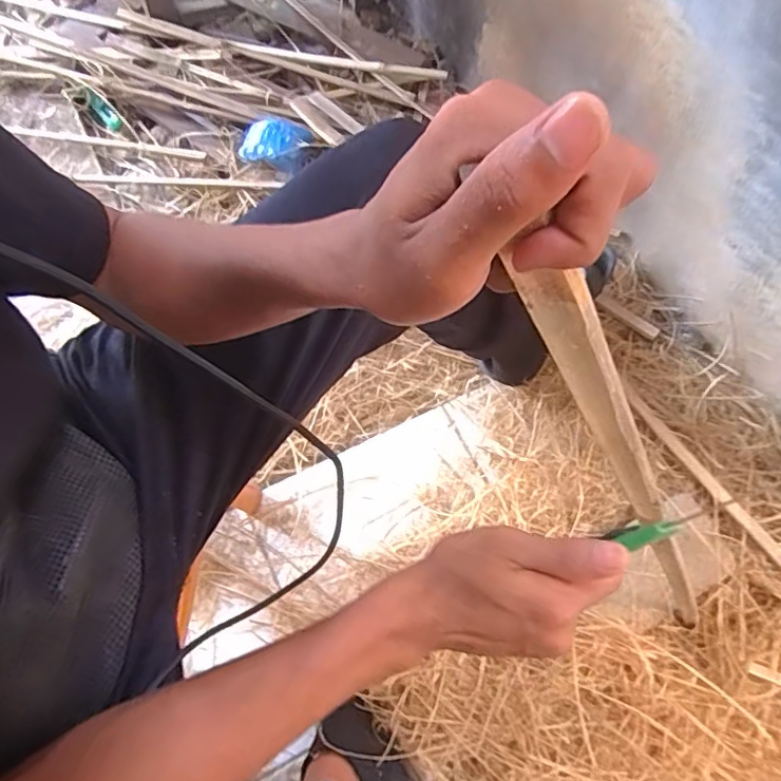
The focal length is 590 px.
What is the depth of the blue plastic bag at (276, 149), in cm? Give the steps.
Edge pixels: (240, 141), (307, 160)
True span: about 11.6 cm
Span in the image = sqrt((307 - 240)^2 + (160 - 141)^2) = 70 px
Distance = focal length * true span / span in the image = 590 * 11.6 / 70 = 97.8 cm
